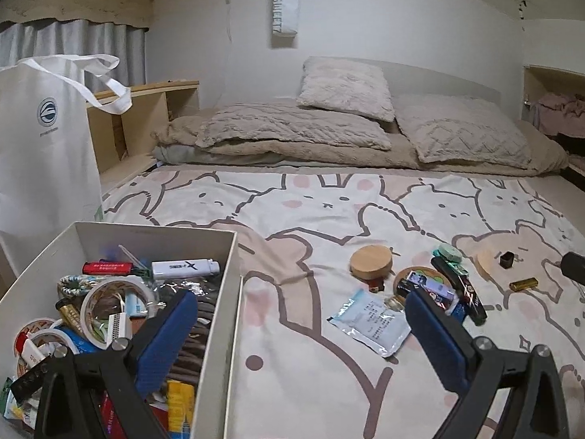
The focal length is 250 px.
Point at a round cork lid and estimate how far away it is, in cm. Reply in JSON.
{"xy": [370, 263], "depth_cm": 35.8}
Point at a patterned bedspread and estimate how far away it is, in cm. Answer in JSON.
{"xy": [316, 399], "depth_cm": 20.0}
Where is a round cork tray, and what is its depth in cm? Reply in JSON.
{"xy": [428, 272], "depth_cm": 34.8}
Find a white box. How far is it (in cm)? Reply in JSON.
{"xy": [220, 246], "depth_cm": 27.7}
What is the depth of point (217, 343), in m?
0.162
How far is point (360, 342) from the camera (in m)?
0.261
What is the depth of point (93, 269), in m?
0.233
